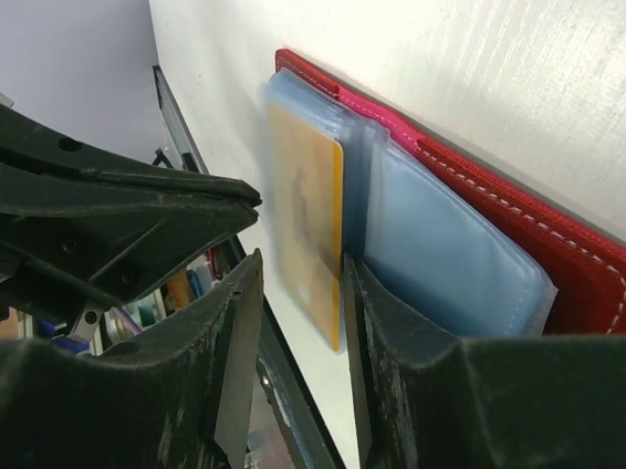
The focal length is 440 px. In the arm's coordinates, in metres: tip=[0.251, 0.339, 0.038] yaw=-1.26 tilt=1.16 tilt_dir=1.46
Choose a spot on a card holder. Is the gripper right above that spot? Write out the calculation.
Card holder: at (611, 291)
Where the gripper would land: (327, 256)
Gap right in the picture ~ 0.082 m
Gap up in the picture ~ 0.039 m (as if seen from straight overhead; perspective puts the point's pixel below the landing spot)
Picture right, in the arm's axes = (cos(yaw), sin(yaw)) = (cos(-1.26), sin(-1.26)) = (0.306, -0.952)
Picture up, in the arm's axes = (-sin(yaw), cos(yaw)) = (0.952, 0.306)
Move = gap right * picture right + gap up * picture up = 0.082 * (0.306, -0.952) + 0.039 * (0.952, 0.306) = (0.062, -0.066) m
Goal = tip + move = (0.251, 0.339) + (0.062, -0.066) = (0.313, 0.273) m
Distance to move = sqrt(0.062**2 + (-0.066)**2) = 0.091 m
Lined up (within 0.02 m)? 0.091 >= 0.02, so no
